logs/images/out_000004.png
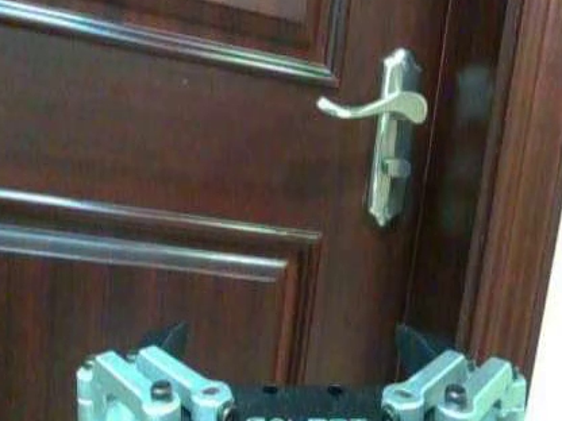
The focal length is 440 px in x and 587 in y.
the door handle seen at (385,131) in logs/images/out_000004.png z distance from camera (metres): 0.46
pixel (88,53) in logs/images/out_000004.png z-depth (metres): 0.41
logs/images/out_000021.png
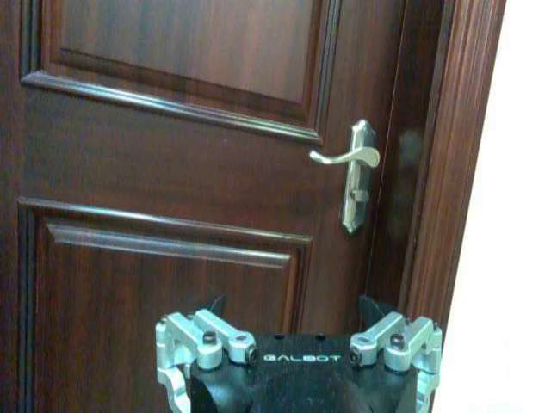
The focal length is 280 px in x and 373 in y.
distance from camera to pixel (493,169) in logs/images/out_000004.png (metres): 0.40
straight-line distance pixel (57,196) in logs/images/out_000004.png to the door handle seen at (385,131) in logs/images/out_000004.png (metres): 0.33
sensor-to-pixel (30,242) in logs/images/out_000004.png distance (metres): 0.42
